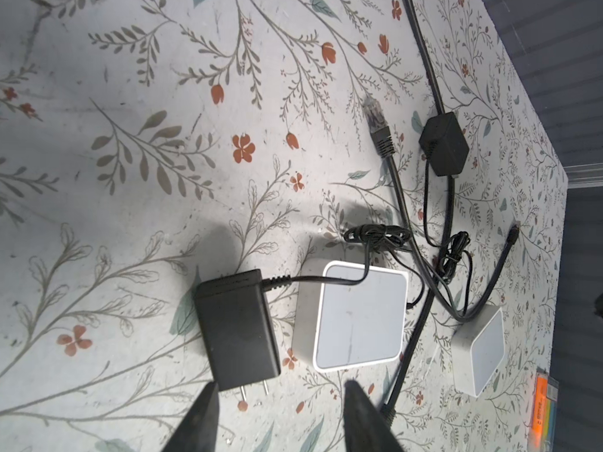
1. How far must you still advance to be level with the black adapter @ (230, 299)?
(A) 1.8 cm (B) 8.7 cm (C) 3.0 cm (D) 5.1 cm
D
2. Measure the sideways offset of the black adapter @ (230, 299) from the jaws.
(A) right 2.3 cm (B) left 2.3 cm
B
